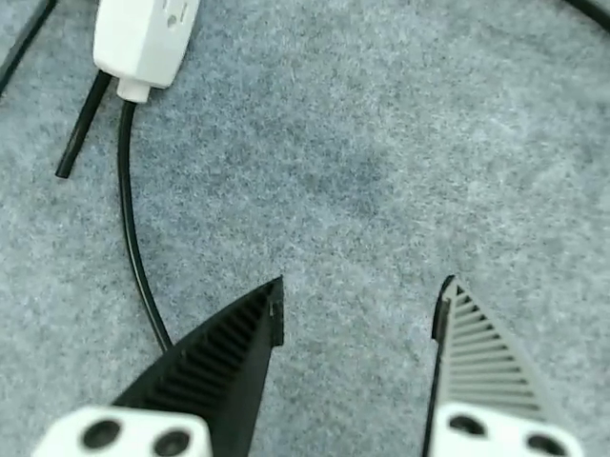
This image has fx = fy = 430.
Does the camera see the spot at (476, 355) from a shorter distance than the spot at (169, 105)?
yes
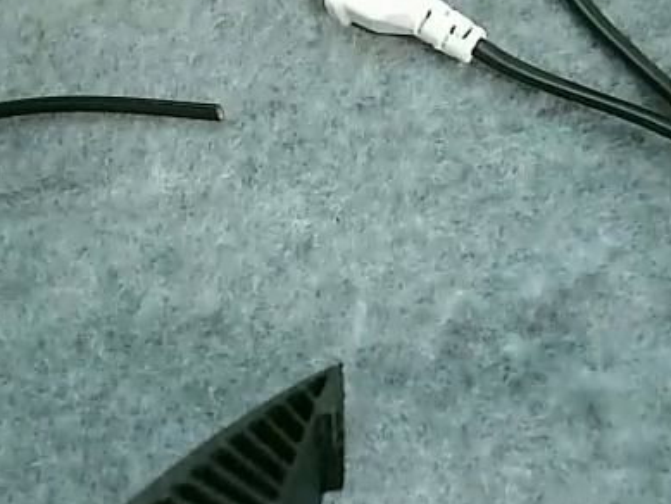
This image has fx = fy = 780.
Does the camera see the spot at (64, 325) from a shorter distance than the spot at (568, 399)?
no
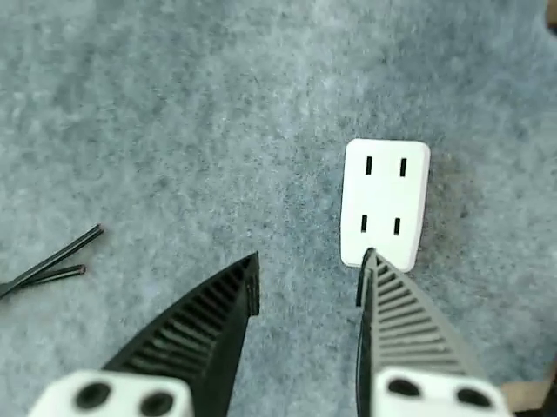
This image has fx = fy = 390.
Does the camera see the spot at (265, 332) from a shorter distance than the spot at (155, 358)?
no
